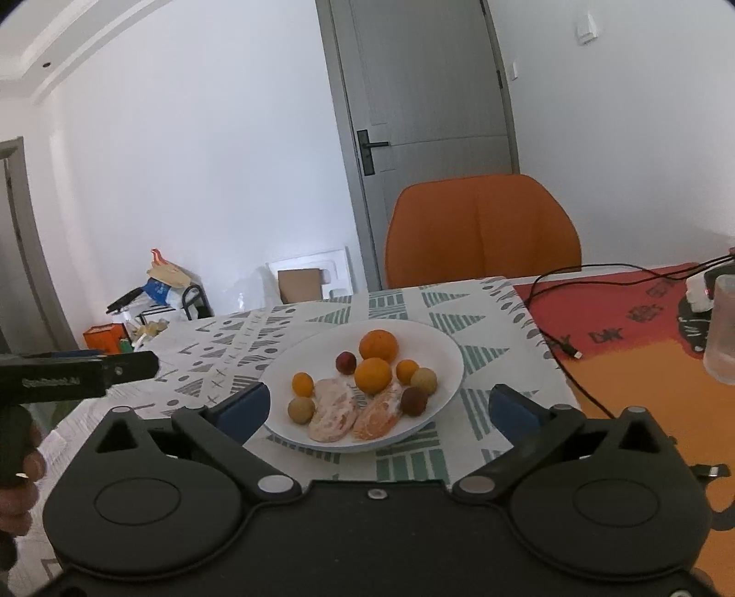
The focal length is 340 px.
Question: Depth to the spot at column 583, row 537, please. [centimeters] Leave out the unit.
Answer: 3.7

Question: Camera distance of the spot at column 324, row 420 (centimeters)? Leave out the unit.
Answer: 29.1

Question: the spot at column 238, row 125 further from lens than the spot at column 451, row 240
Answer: yes

